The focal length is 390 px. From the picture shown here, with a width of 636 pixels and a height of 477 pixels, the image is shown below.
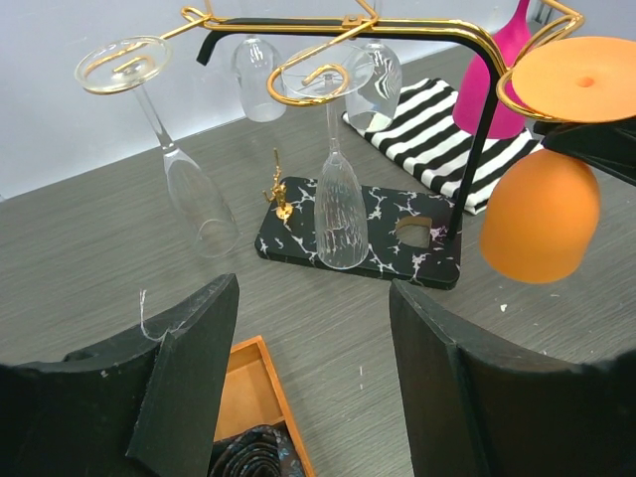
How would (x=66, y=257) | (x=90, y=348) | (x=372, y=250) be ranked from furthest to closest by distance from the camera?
(x=66, y=257) > (x=372, y=250) > (x=90, y=348)

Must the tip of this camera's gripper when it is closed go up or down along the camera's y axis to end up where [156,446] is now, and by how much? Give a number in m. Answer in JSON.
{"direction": "down", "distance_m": 0.024}

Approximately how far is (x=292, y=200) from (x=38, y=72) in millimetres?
403

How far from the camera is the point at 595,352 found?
41.5 centimetres

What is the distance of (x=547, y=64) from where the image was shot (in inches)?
8.86

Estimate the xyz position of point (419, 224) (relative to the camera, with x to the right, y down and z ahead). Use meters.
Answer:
(0.138, -0.022, 0.529)

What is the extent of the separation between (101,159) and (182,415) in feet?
2.320

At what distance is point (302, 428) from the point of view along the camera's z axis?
0.395 metres

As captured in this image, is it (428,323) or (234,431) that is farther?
(234,431)

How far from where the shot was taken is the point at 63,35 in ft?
1.731

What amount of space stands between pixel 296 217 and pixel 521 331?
1.013 ft

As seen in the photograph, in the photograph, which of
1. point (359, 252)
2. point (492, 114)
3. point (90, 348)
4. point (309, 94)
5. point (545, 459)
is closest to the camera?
point (545, 459)

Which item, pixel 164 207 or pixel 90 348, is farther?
pixel 164 207

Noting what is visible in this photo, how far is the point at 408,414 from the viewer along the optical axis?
0.384 ft

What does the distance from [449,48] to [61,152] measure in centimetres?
75.9

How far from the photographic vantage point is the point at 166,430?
0.262 ft

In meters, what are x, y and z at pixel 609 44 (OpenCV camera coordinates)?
(0.168, -0.113, 0.222)

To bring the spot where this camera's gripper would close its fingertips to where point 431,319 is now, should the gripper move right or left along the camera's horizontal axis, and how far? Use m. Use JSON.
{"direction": "right", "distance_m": 0.031}

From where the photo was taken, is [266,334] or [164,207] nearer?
[266,334]

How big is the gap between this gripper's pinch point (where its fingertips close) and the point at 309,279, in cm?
35.1

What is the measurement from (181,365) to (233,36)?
65.6 cm

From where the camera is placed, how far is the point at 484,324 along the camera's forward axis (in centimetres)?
44.4

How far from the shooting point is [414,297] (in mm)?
119

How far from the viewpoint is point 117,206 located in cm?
60.7

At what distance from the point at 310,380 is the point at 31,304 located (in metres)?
0.388

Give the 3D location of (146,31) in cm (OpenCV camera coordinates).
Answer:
(-25.3, -30.8, 56.8)

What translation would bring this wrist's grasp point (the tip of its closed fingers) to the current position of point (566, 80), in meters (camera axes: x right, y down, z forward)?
(0.141, -0.106, 0.066)
